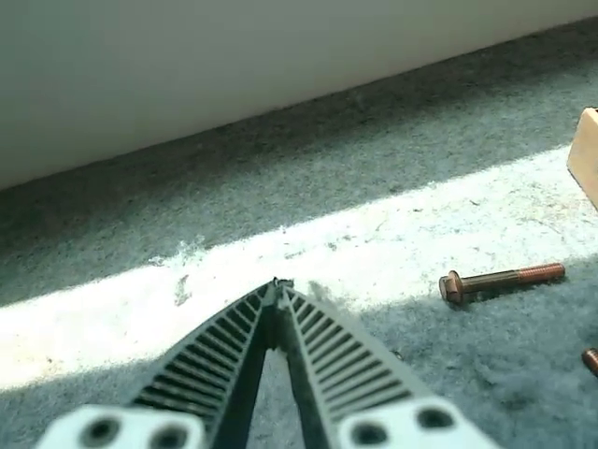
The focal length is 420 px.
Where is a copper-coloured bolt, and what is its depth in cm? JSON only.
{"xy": [590, 354], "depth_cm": 22.4}
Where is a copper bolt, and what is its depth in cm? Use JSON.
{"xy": [453, 285], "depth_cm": 25.9}
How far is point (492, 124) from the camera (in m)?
0.377
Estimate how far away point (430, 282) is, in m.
0.279
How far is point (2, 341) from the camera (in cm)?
32.1
